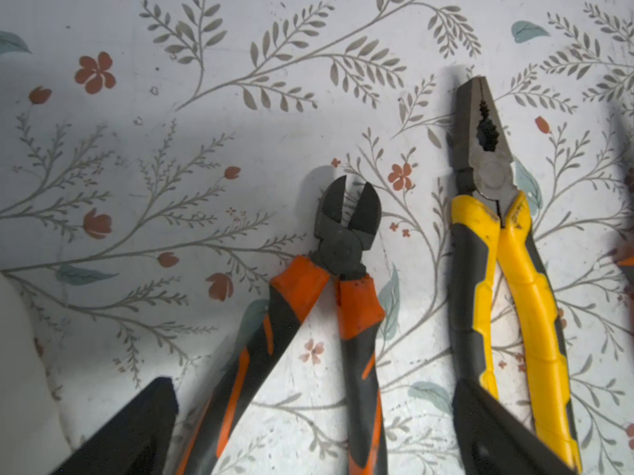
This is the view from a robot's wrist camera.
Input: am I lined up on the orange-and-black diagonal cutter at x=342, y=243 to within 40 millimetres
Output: yes
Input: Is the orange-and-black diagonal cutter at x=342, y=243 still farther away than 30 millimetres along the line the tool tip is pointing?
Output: yes
